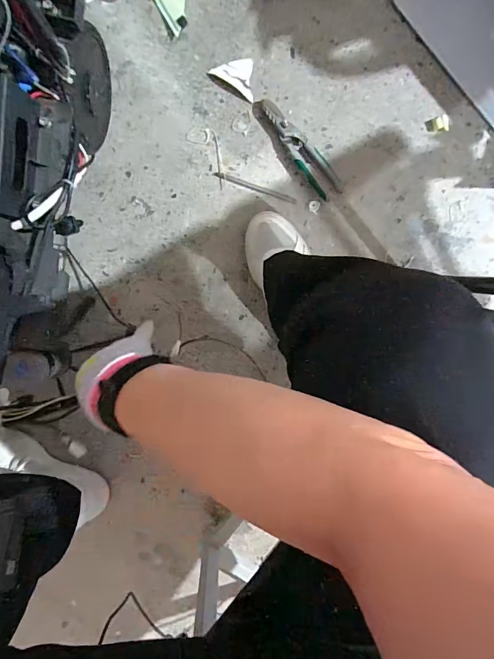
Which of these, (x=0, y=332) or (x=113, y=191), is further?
(x=113, y=191)

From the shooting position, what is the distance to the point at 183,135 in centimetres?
63.7

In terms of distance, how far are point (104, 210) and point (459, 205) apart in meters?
0.625

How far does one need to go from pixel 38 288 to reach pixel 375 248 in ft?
1.774

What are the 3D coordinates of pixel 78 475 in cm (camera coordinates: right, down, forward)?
(-30.0, 25.9, 67.9)

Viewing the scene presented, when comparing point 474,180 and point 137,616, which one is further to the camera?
point 137,616

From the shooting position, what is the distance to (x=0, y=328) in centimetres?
40.6

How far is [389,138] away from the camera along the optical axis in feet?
2.155

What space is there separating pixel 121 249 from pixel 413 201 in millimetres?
519

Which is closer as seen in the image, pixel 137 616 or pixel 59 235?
pixel 59 235

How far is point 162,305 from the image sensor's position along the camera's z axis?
0.671m

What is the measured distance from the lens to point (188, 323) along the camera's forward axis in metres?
0.678

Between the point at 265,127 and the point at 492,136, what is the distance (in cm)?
39.9

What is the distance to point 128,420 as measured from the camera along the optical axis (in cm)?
27.1

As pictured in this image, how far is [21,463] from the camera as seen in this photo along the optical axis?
628 millimetres

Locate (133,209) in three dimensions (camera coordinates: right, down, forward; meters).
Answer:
(-0.194, -0.204, 0.649)

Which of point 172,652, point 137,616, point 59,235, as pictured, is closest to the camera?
point 172,652

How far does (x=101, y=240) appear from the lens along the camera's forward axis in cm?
64.7

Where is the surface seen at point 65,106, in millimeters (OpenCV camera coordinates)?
(-222, -273, 467)

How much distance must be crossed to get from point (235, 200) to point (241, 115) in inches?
5.38

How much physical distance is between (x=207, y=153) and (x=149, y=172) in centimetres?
10.3

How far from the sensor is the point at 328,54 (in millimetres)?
630

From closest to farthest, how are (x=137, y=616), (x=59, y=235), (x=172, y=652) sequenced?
(x=172, y=652)
(x=59, y=235)
(x=137, y=616)
